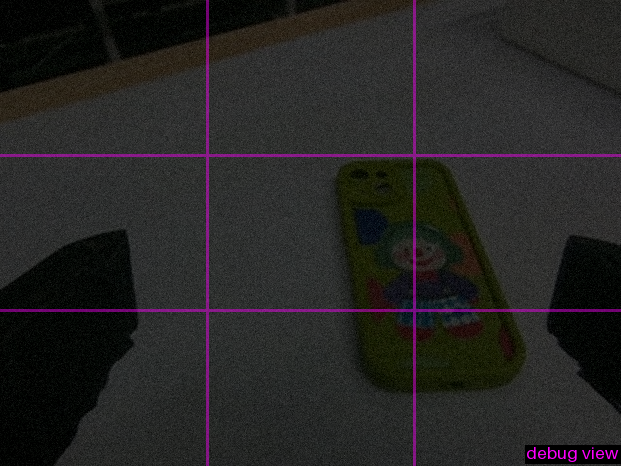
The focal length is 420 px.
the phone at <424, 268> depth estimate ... 22.7 centimetres.
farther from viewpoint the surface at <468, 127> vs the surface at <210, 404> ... The surface at <468, 127>.
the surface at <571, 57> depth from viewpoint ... 37.8 centimetres.
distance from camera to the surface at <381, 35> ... 43.8 centimetres.
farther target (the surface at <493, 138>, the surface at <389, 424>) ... The surface at <493, 138>.
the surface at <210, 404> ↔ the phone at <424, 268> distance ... 12.7 centimetres.
